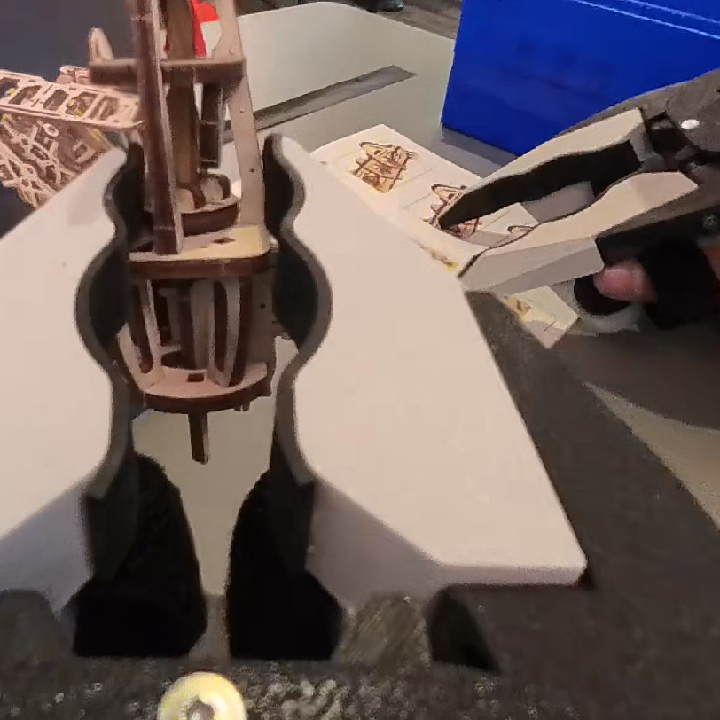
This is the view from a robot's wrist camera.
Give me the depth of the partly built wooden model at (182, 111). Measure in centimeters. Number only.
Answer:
12.0
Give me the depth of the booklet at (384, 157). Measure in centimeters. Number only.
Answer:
42.9
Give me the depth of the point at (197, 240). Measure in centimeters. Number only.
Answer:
12.4
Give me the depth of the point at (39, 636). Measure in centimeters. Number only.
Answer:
5.9
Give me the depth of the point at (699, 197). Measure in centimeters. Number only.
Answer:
28.4
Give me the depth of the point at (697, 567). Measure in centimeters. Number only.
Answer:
7.6
